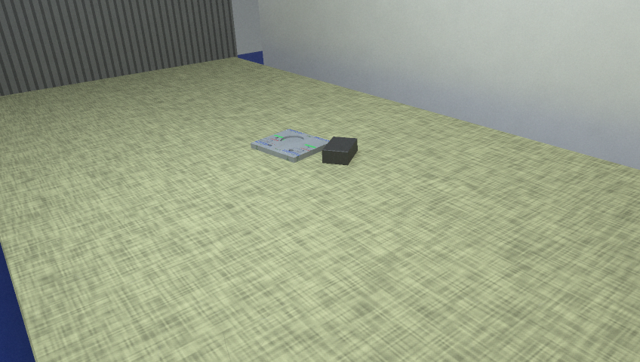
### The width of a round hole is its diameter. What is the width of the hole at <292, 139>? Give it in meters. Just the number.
0.05

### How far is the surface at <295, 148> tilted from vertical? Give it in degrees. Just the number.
89

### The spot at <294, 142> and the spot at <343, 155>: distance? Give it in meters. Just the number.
0.14

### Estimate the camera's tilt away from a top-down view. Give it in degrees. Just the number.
65

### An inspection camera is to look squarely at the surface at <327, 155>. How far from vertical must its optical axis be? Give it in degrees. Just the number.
90

